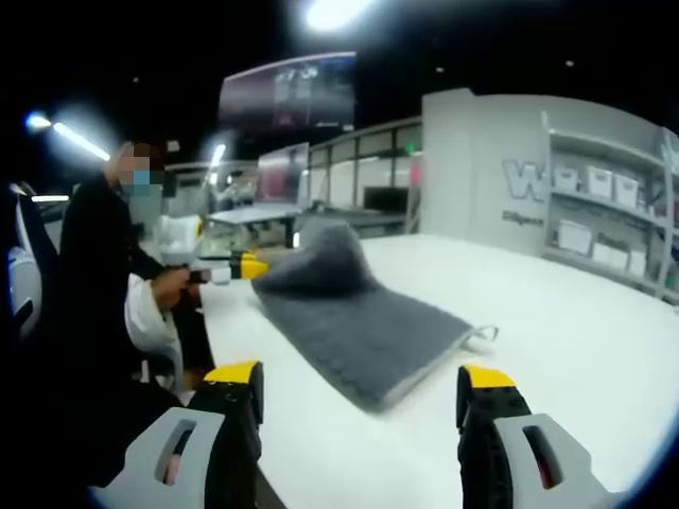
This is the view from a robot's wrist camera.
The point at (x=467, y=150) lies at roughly 2230 mm from the camera.
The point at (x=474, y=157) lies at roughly 2236 mm from the camera.
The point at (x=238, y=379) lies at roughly 84 mm from the camera.
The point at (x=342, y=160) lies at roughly 4652 mm from the camera.
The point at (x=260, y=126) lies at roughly 692 mm from the camera.
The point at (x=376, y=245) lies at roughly 889 mm from the camera.
